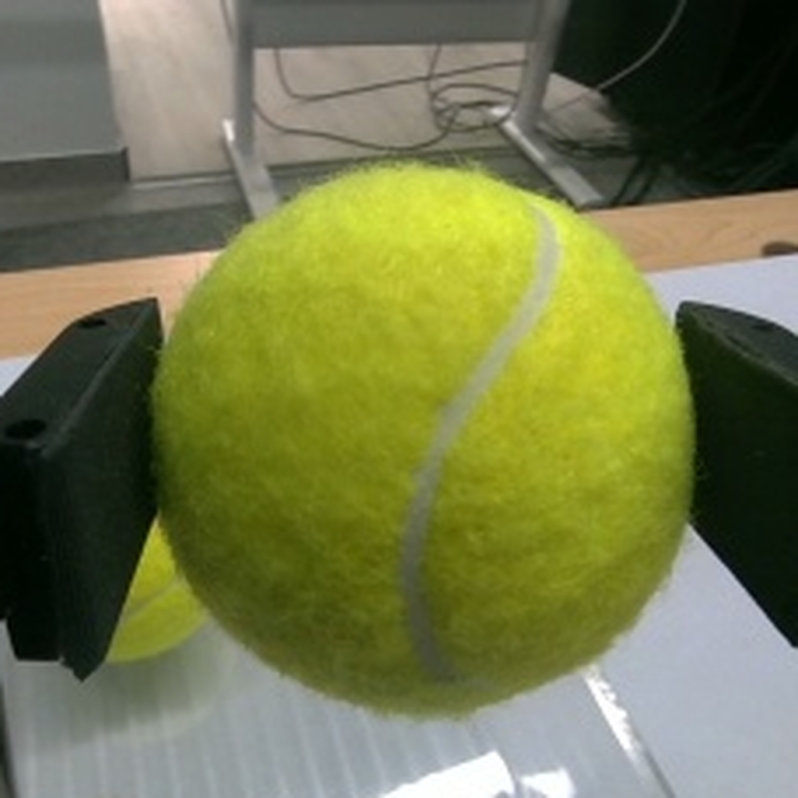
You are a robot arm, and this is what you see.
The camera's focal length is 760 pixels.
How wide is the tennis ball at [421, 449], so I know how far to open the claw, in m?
approximately 0.066 m
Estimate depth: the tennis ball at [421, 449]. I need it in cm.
approximately 7.8 cm
